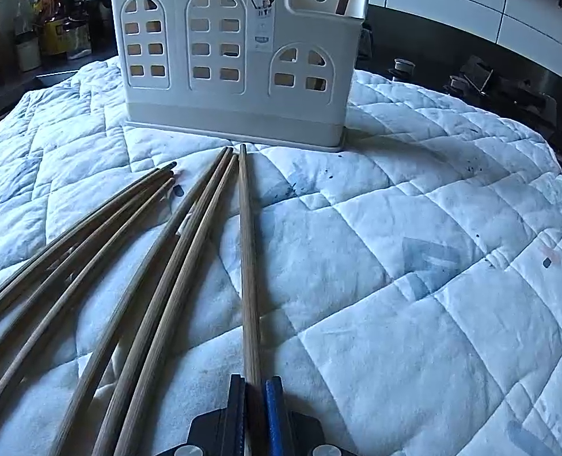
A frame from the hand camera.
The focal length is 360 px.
Operator: How far back from the lens is the white utensil holder seen at column 229, row 51?
Robot: 23 cm.
Operator: Which one's further back, the point at column 121, row 14 or the point at column 192, row 245?
Robot: The point at column 121, row 14.
Operator: Depth reading at the point at column 153, row 126?
Robot: 28 cm.
Operator: Does the point at column 80, row 48 lie beyond 100 cm of the camera? Answer yes or no.
Robot: No.
Operator: Between the white quilted cloth seen at column 425, row 275 and the single chopstick seen at column 249, row 275, how far is it?
Robot: 9 cm.
Operator: Camera-to-single chopstick seen at column 249, row 275 range?
Robot: 16 cm.
Operator: Of the point at column 300, row 438 and the point at column 189, row 247, is the latter farther from the camera? Answer yes or no.
Robot: Yes.
